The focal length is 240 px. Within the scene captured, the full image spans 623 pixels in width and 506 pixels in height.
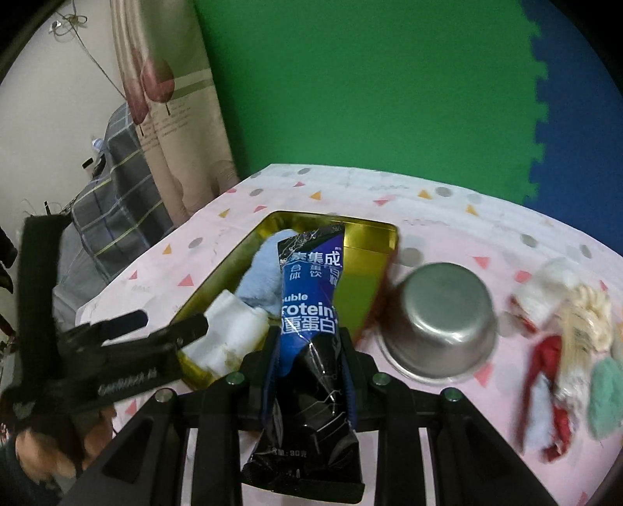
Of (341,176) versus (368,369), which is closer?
(368,369)

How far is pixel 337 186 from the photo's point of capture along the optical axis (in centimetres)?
43.5

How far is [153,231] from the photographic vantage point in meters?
0.72

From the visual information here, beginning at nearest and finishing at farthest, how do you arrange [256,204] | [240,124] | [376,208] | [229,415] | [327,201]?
[229,415] → [376,208] → [327,201] → [256,204] → [240,124]

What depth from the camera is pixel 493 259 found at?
232 mm

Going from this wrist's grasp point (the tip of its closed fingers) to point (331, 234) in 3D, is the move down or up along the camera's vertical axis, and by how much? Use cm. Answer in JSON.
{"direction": "up", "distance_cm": 5.7}

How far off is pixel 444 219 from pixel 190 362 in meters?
0.37

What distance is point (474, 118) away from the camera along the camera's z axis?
0.26 m

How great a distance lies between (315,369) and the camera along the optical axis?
0.278 feet

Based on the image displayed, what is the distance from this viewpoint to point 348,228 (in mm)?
275

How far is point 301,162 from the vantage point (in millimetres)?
575

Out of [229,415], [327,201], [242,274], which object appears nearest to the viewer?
[229,415]

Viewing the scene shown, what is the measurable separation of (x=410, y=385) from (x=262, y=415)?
0.16 meters

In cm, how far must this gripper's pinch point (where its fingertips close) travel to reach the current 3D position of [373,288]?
13.8

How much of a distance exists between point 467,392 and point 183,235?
1.707 ft

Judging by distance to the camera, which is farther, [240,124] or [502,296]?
[240,124]

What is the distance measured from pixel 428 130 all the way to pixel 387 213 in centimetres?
18.6

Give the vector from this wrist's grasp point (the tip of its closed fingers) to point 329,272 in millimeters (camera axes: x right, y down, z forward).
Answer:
(11, -34, -2)

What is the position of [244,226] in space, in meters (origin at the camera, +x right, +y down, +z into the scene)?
(-0.108, -0.071, 0.399)

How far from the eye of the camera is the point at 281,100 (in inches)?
18.82

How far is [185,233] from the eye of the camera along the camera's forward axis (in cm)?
44.9

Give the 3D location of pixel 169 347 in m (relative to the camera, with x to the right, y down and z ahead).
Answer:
(-0.075, 0.044, 0.110)

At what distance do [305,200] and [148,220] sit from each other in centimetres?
62.2

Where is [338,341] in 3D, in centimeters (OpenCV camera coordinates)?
(1.3, 3.1, 9.6)

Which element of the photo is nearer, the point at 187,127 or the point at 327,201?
the point at 327,201

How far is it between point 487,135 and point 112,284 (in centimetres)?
76.4

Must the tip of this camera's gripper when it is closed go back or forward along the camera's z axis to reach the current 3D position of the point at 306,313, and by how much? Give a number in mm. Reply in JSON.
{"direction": "back", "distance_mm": 29}
